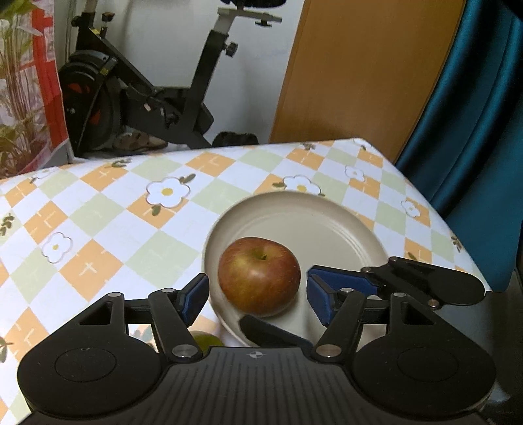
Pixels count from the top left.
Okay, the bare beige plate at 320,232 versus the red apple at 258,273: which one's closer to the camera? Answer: the red apple
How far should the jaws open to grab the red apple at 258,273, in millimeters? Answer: about 62 mm
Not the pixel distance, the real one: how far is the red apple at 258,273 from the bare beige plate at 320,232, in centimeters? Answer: about 12.8 cm
